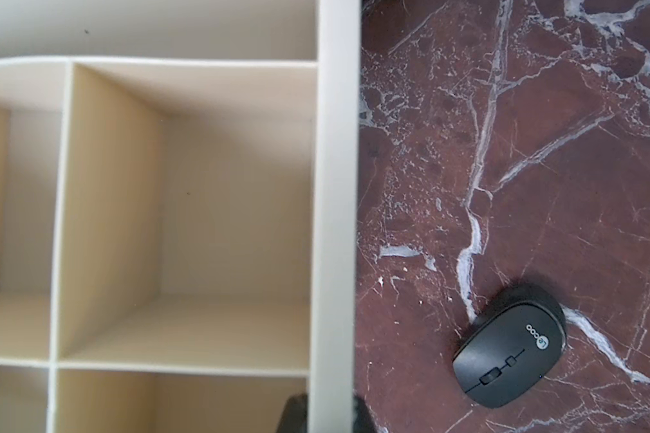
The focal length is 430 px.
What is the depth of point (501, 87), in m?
0.373
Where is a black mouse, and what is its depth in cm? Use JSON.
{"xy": [510, 345], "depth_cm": 33.6}
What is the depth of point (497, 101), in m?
0.372
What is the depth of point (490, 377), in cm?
33.8
